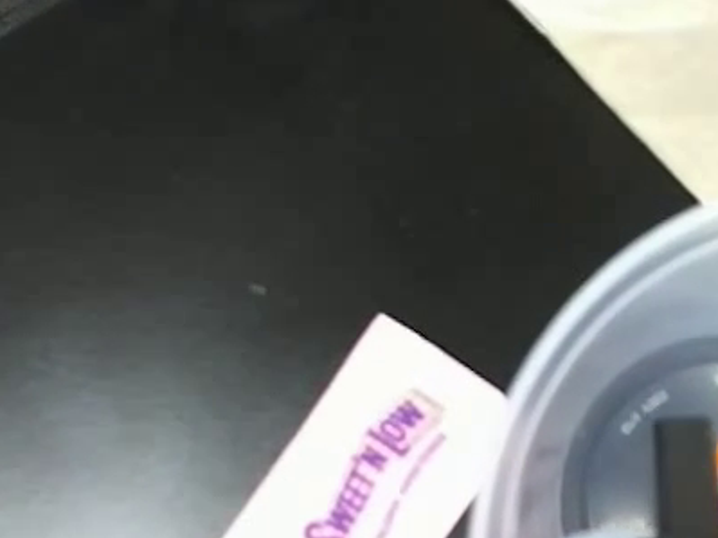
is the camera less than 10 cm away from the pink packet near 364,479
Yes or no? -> no
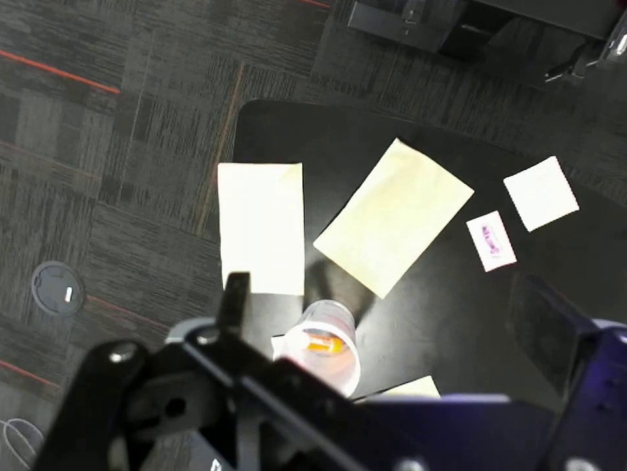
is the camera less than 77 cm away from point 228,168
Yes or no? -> yes
